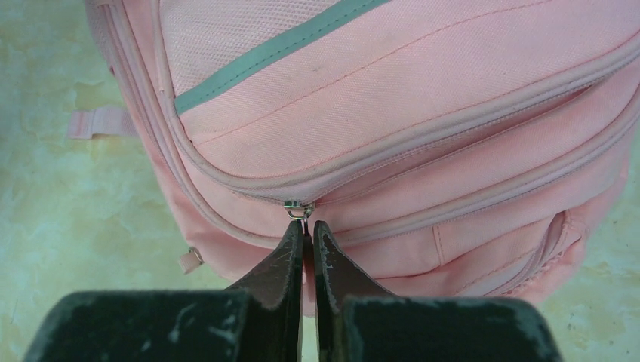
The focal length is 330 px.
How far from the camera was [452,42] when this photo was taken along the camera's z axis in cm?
11.8

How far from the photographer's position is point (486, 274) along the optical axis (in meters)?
0.166

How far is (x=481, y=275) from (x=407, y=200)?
62 mm

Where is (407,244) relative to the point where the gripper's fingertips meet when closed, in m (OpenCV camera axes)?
(0.047, 0.010, 0.011)

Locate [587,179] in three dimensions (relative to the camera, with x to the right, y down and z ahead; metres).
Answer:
(0.128, -0.002, 0.154)

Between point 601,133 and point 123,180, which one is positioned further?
point 123,180

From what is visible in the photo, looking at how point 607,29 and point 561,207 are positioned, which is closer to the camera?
point 607,29

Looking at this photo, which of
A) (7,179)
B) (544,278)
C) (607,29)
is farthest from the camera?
(7,179)

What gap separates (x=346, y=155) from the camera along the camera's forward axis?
0.130 meters

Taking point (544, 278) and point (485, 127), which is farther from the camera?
point (544, 278)

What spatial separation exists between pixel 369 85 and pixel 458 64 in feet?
0.107

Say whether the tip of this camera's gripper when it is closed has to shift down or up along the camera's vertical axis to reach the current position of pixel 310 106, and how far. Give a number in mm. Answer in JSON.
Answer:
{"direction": "up", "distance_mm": 52}

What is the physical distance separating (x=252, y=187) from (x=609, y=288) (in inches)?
9.51

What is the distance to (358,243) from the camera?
6.12 inches

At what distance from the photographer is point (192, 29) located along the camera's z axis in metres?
0.138

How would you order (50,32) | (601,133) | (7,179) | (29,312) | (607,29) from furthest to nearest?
(50,32) → (7,179) → (29,312) → (601,133) → (607,29)

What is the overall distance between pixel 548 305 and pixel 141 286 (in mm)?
293

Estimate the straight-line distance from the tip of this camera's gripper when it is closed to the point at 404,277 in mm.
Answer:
58

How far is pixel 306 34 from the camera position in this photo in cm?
13.2

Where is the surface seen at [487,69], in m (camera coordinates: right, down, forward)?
(0.059, -0.040, 0.115)

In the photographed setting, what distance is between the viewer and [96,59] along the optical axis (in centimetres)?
29.9

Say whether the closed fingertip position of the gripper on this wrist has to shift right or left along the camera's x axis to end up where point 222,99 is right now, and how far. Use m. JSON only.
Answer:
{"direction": "left", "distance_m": 0.038}

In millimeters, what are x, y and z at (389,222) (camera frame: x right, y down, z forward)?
(32, 18, 151)

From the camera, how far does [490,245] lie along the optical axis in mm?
163

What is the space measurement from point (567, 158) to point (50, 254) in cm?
35.8

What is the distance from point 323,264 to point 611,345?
23.2cm

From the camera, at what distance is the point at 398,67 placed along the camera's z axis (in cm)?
12.3
